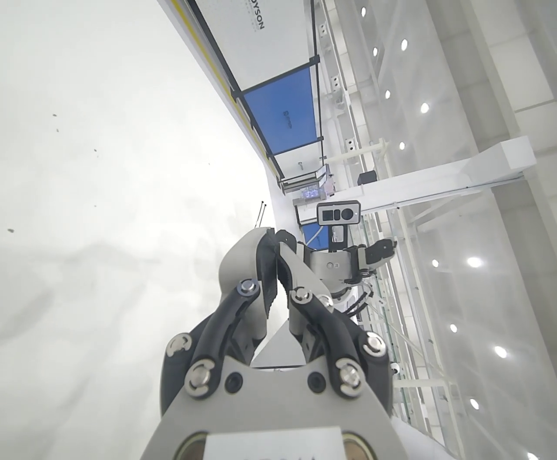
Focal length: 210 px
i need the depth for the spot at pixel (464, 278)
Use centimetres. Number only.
381.7
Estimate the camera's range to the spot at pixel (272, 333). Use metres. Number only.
0.478
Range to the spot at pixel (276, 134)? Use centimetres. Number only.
273.6
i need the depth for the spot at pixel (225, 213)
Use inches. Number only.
14.9
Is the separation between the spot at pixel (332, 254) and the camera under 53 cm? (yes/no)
yes
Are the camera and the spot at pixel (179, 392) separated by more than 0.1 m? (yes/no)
no
